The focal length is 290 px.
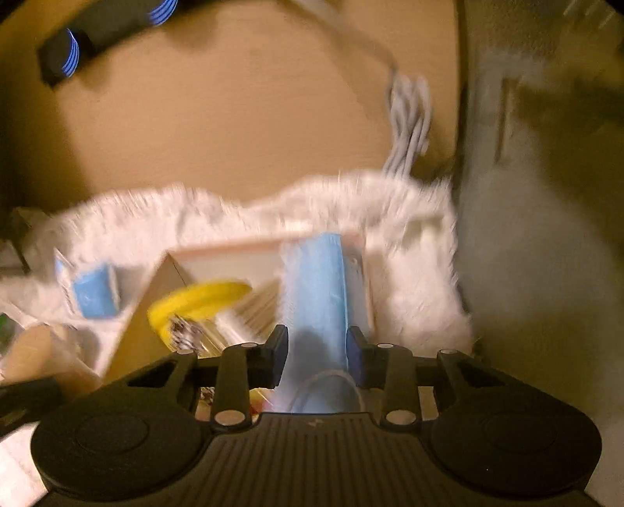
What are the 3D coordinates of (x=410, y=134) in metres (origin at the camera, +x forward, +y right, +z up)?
(0.245, 0.086, 0.120)

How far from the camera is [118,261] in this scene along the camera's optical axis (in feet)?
1.020

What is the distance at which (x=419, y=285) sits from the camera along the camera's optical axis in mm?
244

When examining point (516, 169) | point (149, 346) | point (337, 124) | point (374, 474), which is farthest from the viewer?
point (337, 124)

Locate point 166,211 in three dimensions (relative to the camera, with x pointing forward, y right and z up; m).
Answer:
(0.327, -0.188, 0.065)

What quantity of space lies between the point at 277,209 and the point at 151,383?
26.7 centimetres

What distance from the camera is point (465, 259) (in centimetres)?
23.3

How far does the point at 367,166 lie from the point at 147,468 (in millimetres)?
319

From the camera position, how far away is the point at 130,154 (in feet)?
1.000

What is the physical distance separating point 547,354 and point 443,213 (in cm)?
14.4

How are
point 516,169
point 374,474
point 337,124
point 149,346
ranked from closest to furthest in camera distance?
point 374,474, point 516,169, point 149,346, point 337,124

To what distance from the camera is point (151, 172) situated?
0.322 metres

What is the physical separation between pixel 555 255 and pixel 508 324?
63 millimetres

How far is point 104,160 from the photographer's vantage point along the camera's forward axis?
307 millimetres

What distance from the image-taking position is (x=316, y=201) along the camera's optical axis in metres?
0.299

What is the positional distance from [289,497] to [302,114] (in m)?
0.308

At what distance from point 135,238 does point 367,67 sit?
0.331 metres

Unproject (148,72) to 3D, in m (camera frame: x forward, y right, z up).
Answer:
(0.237, -0.191, 0.216)

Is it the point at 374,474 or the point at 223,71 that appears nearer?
the point at 374,474

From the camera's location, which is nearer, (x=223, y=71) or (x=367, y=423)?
(x=367, y=423)

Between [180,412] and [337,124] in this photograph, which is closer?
[180,412]

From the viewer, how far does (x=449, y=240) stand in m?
0.237

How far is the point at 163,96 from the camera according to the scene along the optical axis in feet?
0.852
